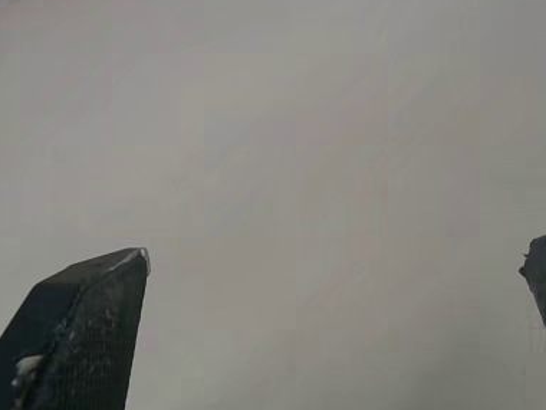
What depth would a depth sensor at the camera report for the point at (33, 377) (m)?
0.062
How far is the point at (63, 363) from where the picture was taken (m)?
0.067
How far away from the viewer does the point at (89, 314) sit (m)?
0.075
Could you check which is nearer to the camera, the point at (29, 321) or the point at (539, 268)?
point at (29, 321)
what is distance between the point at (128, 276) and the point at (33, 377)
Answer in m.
0.032
